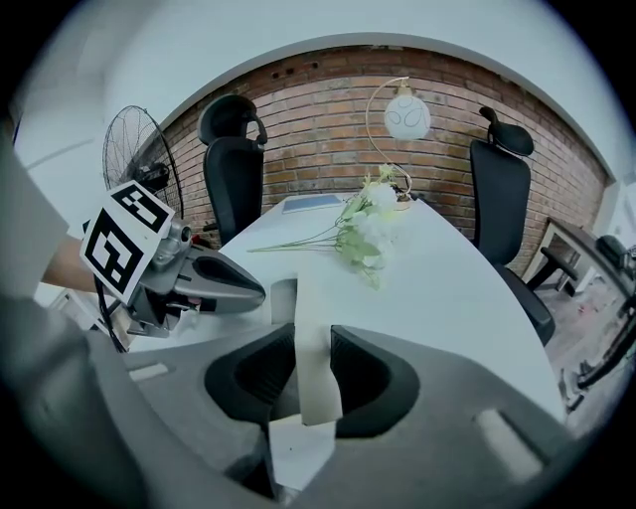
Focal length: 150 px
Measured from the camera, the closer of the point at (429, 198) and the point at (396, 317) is the point at (396, 317).
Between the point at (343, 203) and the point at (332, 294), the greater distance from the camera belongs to the point at (343, 203).
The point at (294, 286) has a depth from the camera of 22 cm.
